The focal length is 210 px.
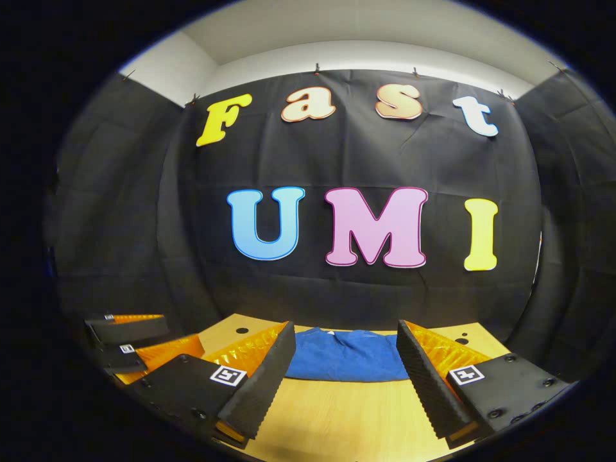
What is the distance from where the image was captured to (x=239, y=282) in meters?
0.859

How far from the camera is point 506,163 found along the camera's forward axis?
0.525m

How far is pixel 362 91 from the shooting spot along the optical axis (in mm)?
679

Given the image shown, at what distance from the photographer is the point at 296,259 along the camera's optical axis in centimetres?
78.2

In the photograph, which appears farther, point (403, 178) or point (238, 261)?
point (238, 261)

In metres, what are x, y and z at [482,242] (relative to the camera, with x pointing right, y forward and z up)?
(0.667, 0.584, -0.046)

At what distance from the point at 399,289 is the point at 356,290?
0.164 metres

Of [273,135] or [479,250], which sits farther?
[273,135]

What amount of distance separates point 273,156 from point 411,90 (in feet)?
2.302

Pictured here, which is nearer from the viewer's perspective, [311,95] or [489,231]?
[489,231]

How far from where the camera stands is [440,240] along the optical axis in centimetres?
63.5

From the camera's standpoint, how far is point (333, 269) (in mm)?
748

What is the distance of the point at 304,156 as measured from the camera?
29.58 inches

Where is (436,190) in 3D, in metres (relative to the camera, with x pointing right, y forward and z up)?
(0.461, 0.632, 0.174)

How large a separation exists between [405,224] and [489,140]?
618 mm

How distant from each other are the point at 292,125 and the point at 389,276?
784 mm

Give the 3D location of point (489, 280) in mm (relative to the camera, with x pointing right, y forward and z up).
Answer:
(730, 574, -229)

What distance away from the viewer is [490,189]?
1.850ft

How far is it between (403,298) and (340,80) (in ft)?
3.642

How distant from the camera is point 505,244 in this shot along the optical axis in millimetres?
550

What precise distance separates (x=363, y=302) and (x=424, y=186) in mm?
549
